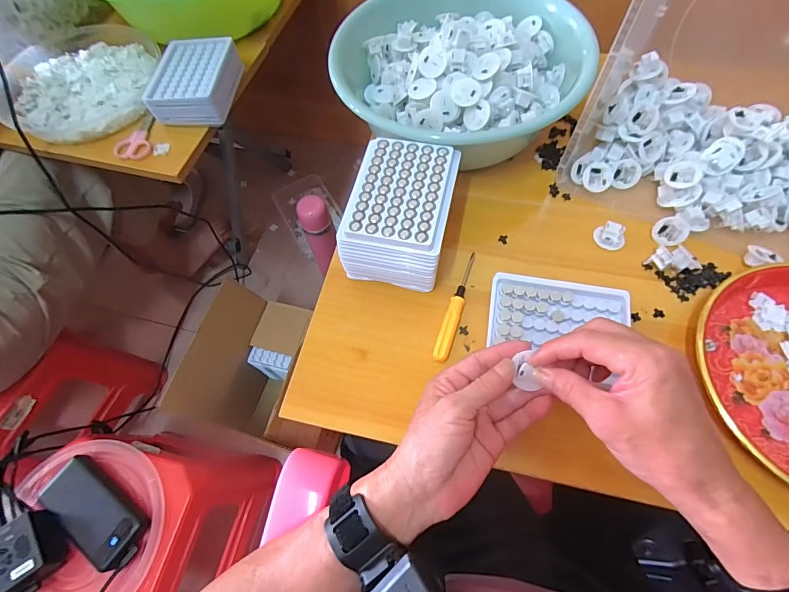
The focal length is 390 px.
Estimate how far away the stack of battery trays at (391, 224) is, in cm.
42.1
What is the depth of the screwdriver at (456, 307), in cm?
41.5
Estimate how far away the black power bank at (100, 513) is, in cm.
54.2
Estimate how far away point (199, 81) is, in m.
0.54
